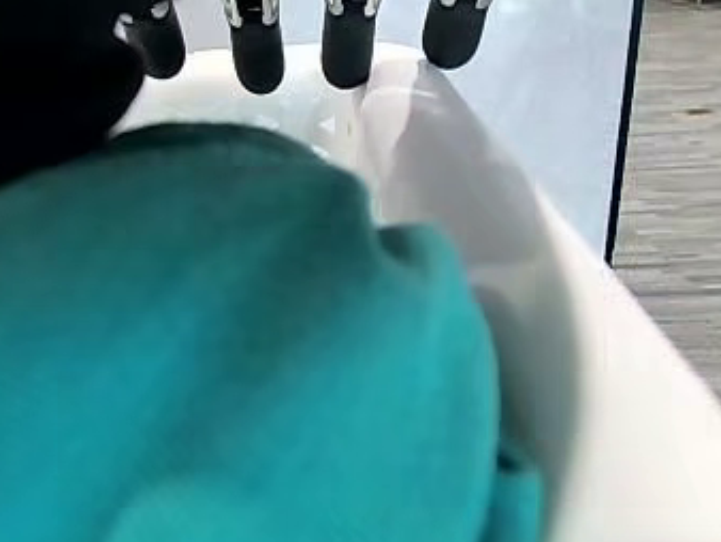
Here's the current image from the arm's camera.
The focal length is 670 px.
Operator: Depth of pixel (139,474) from the viewer? Measure in cm.
Robot: 5.2 cm.
Operator: Going by depth from the camera, is pixel (97,227) the nearer one relative to pixel (504,227)?
Robot: Yes.
Operator: Who is nearer to the camera, pixel (472,436) or pixel (498,331)?
Robot: Pixel (472,436).
Operator: Range to pixel (649,427)? Measure in cm.
Robot: 7.5 cm.
Operator: What's the depth to pixel (195,387)? Measure in cm.
Robot: 5.5 cm.
